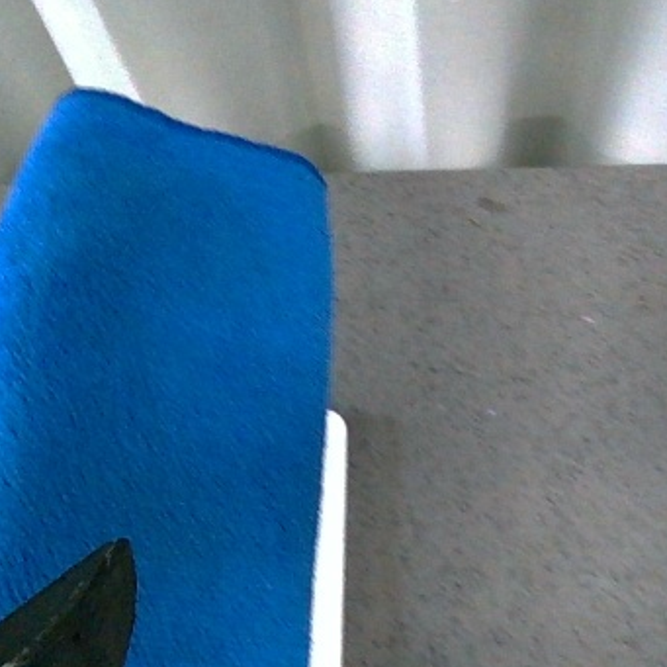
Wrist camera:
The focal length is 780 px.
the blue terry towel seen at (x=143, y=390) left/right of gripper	left
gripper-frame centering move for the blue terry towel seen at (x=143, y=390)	74 mm to the left, 39 mm down
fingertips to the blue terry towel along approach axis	121 mm
